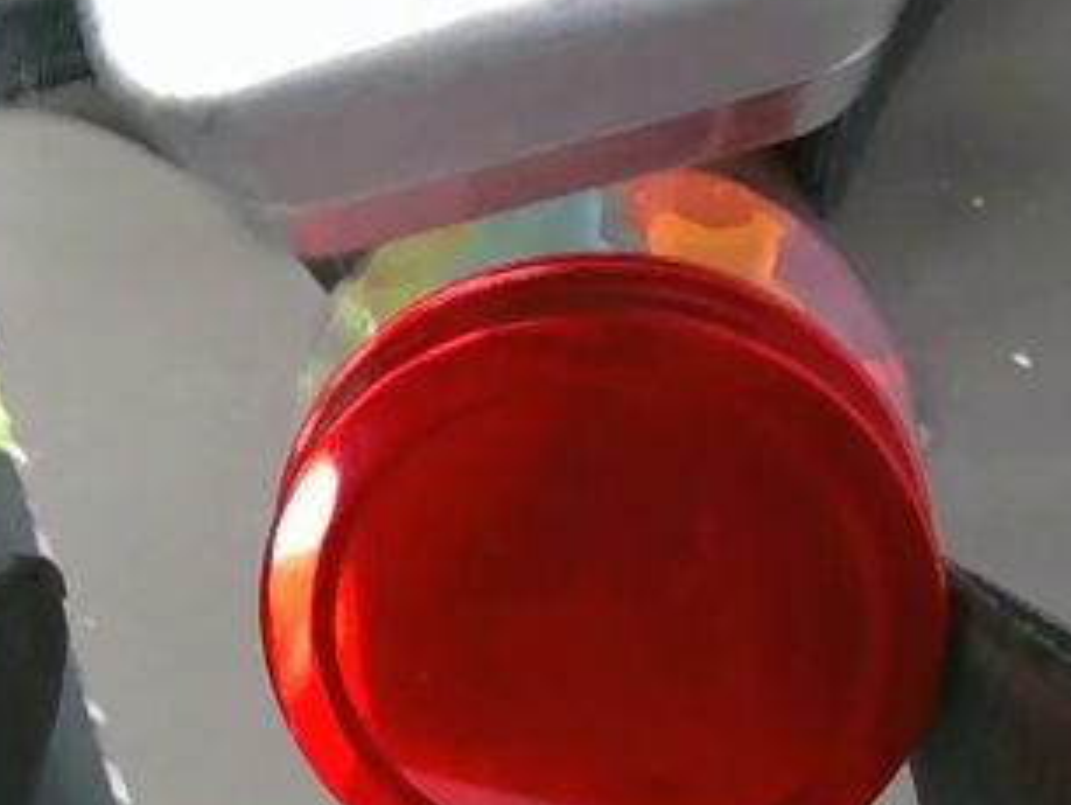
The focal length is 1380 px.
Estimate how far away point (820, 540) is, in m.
0.122
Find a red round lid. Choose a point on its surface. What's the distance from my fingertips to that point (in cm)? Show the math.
Where the fingertips would meet: pixel (476, 589), depth ≈ 14.9 cm
Red round lid: pixel (607, 575), depth ≈ 12.5 cm
Ahead = object depth - fingertip depth = 12.5 - 14.9 = -2.4 cm
Right of the fingertips ≈ 1.2 cm
Down from the fingertips ≈ -0.5 cm
Straight-line distance = √(ahead² + right² + down²) = √((-2.4)² + 1.2² + (-0.5)²) = 2.7 cm
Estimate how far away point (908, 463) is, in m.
0.125
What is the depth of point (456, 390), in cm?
12.2
